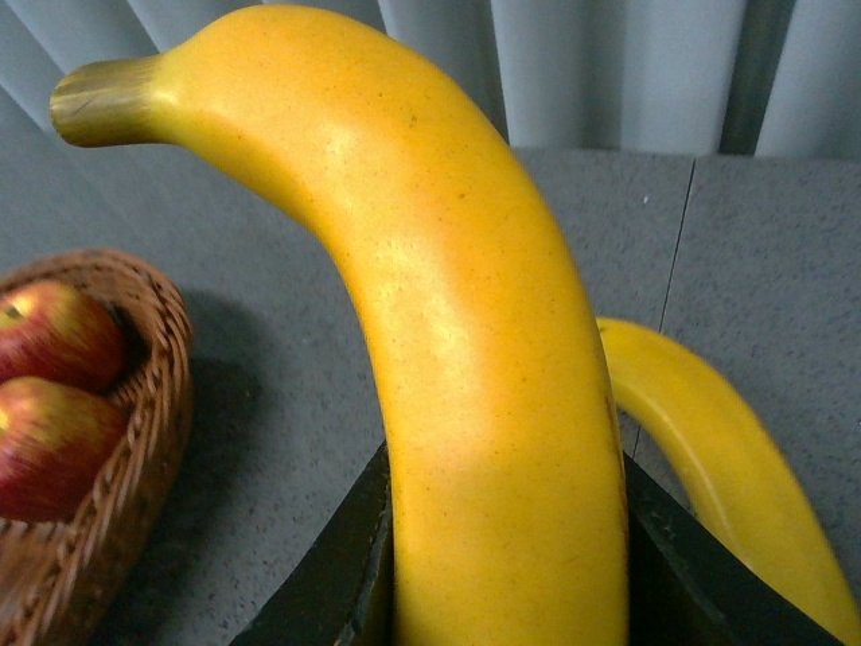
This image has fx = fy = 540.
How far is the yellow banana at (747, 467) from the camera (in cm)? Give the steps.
Actual span ≈ 3.8 cm
Endpoints: (695, 505), (777, 447)
Span in the image = √((777 - 695)² + (505 - 447)²) = 100 px
Distance from the camera = focal length · actual span / span in the image = 540 · 3.8 / 100 = 20.5 cm
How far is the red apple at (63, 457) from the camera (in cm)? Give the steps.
Actual span ≈ 6.5 cm
Endpoints: (63, 385), (63, 518)
Span in the image = 518 - 385 = 133 px
Distance from the camera = focal length · actual span / span in the image = 540 · 6.5 / 133 = 26.4 cm
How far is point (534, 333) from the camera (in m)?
0.070
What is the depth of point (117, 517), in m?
0.221
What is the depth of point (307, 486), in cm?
28.2
